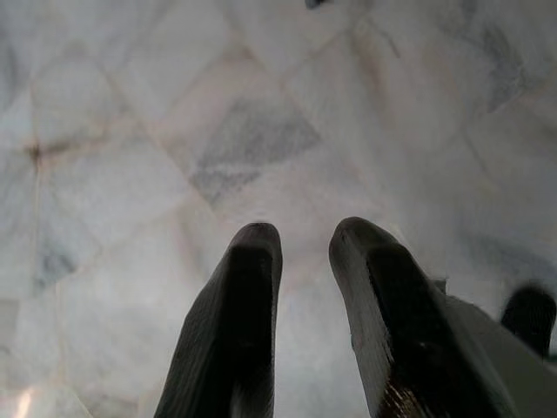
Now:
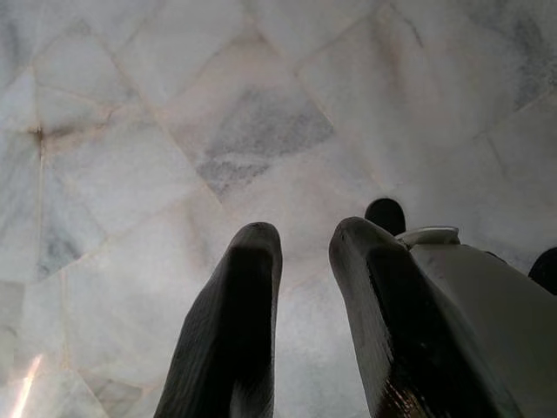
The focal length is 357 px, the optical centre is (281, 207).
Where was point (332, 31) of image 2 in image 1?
[314, 45]
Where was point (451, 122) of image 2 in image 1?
[430, 125]
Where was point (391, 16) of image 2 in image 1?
[368, 29]
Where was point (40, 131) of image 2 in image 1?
[37, 148]
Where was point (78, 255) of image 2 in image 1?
[73, 269]
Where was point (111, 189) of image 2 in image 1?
[106, 202]
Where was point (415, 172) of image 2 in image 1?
[399, 174]
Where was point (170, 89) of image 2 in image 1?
[162, 104]
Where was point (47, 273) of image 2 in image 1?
[42, 287]
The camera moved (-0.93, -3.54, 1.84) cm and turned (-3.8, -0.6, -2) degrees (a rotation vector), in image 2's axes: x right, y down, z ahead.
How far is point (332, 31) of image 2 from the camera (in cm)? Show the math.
Same point in image 1: (314, 45)
Lens distortion: small
Without the rotation = (314, 45) rotated by (3.8, 0.6, 2) degrees = (325, 17)
Parallax in y = 17 - 31 = -14 px
Pixels from centre = 17 - 207 = -190 px
Depth = (focal length × move down - pixels from centre × move ahead) / parallax = (357 × (-3.54) - (-190) × 1.84) / (-14) = (-1263.78 - (-349.6)) / (-14) = -914.18 / (-14) = 65.3 cm
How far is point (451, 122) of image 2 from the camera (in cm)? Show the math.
Same point in image 1: (430, 125)
Lens distortion: small
Without the rotation = (430, 125) rotated by (3.8, 0.6, 2) degrees = (440, 105)
Parallax in y = 105 - 122 = -17 px
Pixels from centre = 105 - 207 = -102 px
Depth = (focal length × move down - pixels from centre × move ahead) / parallax = (357 × (-3.54) - (-102) × 1.84) / (-17) = (-1263.78 - (-187.68)) / (-17) = -1076.1 / (-17) = 63.3 cm
